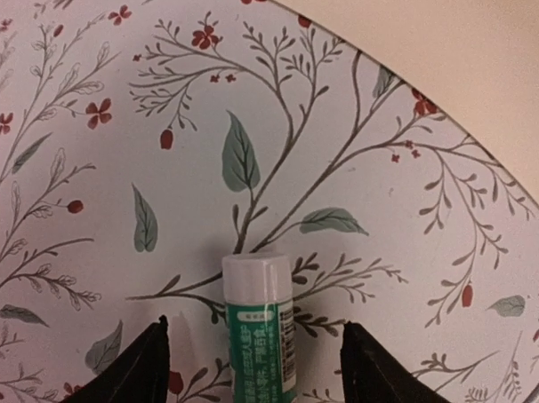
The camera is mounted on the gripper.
Q: how far to the glue stick at (257, 310) from gripper tips in each direction
A: right by 0.001 metres / up by 0.015 metres / forward by 0.000 metres
